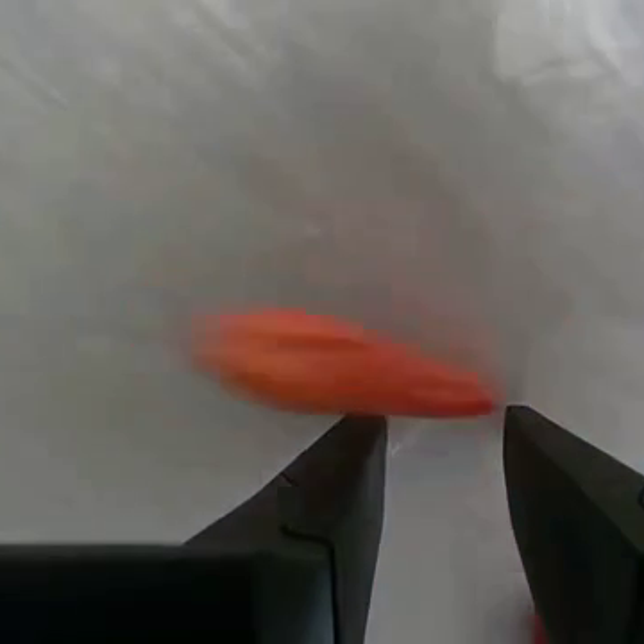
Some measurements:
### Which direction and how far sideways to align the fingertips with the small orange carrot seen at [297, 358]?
left by 2.8cm

